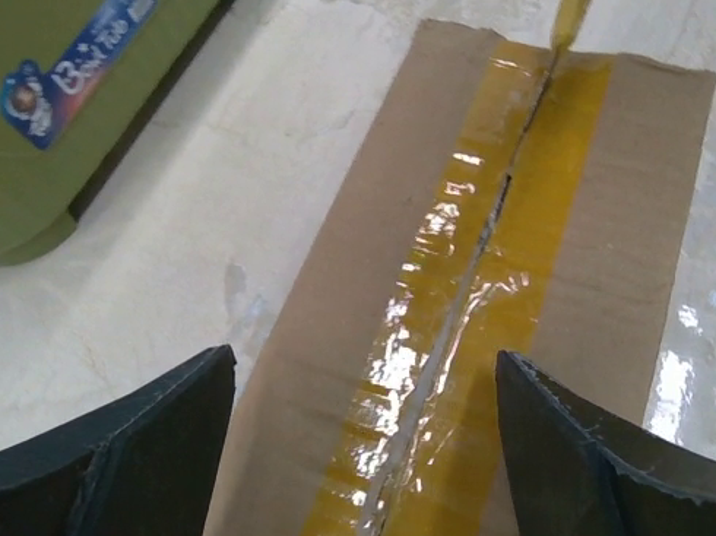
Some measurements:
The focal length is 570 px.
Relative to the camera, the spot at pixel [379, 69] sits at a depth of 40 cm.
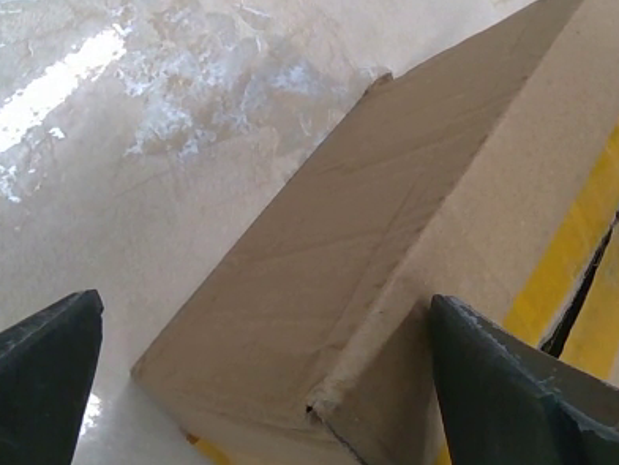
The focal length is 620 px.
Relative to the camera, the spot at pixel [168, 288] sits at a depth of 26 cm.
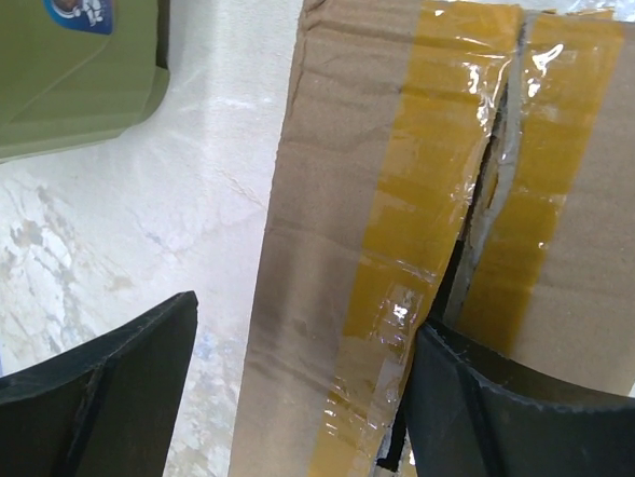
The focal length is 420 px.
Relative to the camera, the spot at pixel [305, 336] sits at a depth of 13 cm.
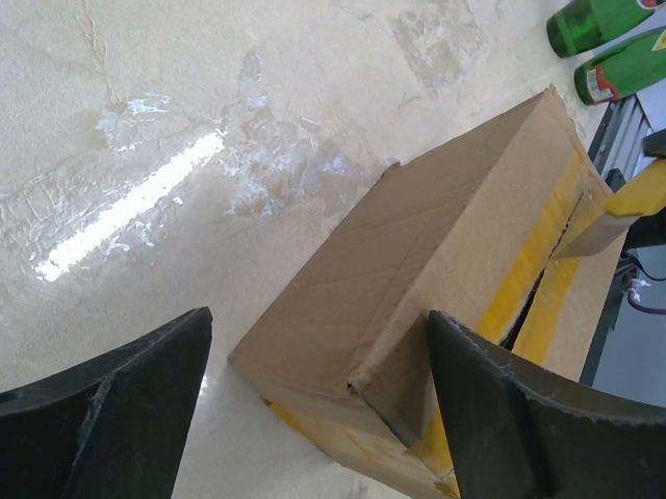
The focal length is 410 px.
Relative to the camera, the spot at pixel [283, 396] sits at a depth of 20 cm.
